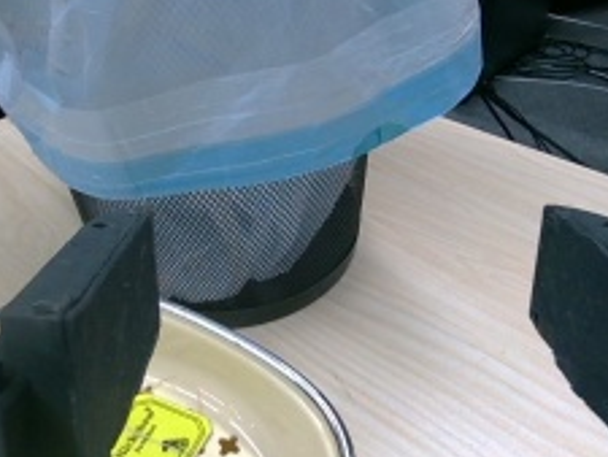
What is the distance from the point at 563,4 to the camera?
7.305 ft

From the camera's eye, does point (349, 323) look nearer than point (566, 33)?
Yes

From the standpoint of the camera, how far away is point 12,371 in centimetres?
6.8

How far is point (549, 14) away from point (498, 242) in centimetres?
209.4

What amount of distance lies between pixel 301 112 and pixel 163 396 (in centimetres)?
12.3

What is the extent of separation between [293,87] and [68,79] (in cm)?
9.0

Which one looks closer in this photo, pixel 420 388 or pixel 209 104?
pixel 209 104

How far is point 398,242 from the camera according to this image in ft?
1.396

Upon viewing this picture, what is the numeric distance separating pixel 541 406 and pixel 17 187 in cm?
42.8

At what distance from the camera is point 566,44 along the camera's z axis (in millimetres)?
2245

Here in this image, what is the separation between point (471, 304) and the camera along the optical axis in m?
0.376

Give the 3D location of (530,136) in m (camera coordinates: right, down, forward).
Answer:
(0.672, -0.273, 1.737)

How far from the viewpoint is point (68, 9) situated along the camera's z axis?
0.695 feet

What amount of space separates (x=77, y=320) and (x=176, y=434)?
0.451 ft

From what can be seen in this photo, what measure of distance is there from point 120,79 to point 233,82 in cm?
4.4

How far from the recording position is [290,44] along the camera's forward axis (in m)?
0.226

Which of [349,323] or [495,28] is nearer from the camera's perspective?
[349,323]

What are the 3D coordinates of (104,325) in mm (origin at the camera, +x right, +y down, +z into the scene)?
(-25, 12, 75)

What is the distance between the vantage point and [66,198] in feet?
1.568

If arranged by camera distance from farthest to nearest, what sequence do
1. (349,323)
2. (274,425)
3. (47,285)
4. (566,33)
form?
(566,33) → (349,323) → (274,425) → (47,285)

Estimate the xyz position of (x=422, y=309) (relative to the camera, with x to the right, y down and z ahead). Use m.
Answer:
(0.075, 0.051, 0.373)

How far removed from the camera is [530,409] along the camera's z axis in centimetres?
31.5

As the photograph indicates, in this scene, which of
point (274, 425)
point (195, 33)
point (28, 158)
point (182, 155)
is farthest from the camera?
point (28, 158)
